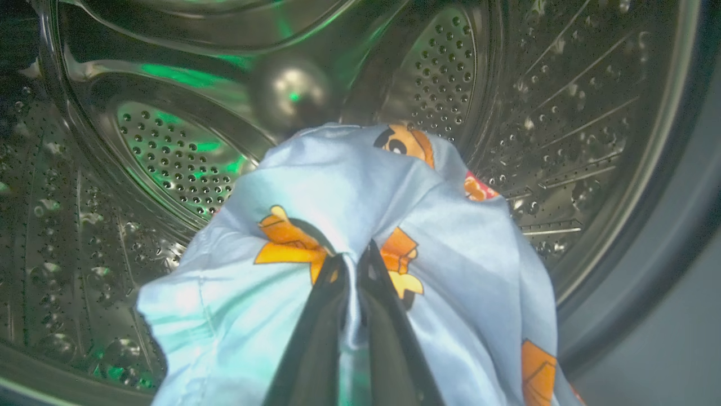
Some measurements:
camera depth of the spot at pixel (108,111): 246 mm
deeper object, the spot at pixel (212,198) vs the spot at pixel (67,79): the spot at pixel (212,198)
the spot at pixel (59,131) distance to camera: 214 mm
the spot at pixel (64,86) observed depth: 215 mm
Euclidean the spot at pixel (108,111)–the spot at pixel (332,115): 213 mm
